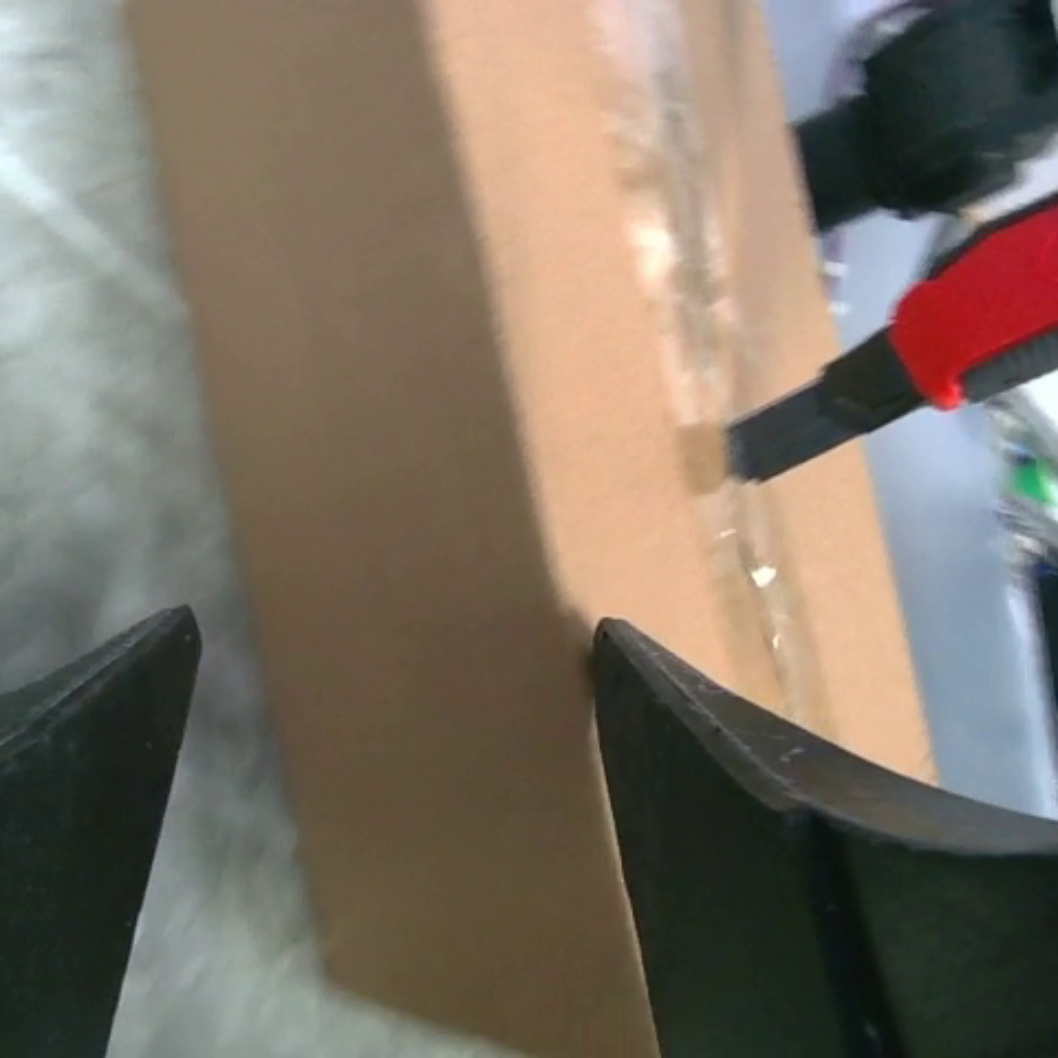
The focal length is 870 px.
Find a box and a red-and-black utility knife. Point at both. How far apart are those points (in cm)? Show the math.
Box: at (463, 479), depth ≈ 15.9 cm
Red-and-black utility knife: at (1032, 296), depth ≈ 16.5 cm
Offset in the image plane ≈ 11.6 cm
Depth offset = 16.5 − 15.9 = 0.6 cm
Distance = √(offset in the image plane² + depth offset²) = √(11.6² + 0.6²) = 11.6 cm
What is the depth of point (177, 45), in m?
0.212
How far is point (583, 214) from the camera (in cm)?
17.0
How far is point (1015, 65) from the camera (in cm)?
37.1
